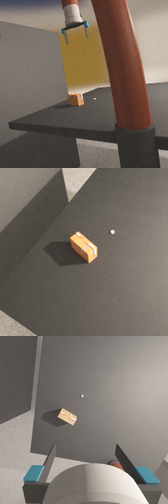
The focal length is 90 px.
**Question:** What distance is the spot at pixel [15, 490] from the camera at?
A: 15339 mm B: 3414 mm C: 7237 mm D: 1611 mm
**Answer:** D

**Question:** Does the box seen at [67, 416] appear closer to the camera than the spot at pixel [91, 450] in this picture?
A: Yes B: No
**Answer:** A

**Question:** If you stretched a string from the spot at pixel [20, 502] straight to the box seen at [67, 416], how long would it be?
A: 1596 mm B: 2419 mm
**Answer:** B

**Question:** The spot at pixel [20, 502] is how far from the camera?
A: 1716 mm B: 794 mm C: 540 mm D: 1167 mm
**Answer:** A

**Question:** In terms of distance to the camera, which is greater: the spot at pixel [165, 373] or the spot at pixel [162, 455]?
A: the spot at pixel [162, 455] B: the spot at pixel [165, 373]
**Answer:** A

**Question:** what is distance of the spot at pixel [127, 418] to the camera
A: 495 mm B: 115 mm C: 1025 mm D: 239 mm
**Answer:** A

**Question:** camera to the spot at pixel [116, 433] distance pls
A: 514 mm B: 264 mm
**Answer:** A

